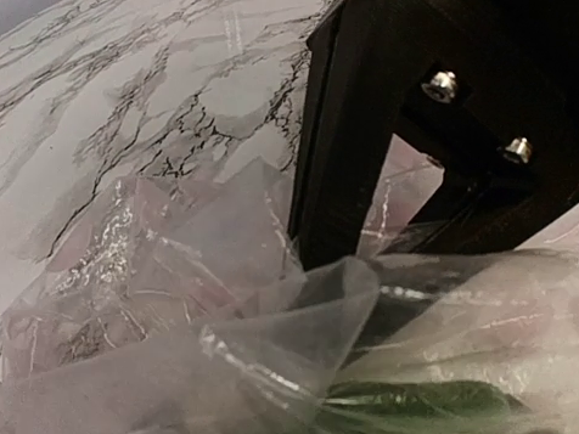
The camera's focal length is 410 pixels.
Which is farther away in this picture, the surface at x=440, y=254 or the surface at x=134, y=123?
surface at x=134, y=123
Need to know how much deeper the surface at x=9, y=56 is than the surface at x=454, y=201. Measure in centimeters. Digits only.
21.9
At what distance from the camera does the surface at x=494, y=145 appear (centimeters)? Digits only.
7.6
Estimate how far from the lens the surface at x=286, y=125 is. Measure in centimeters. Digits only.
19.8
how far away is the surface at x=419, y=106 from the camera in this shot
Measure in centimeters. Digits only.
7.6
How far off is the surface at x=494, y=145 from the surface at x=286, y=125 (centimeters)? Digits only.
13.3
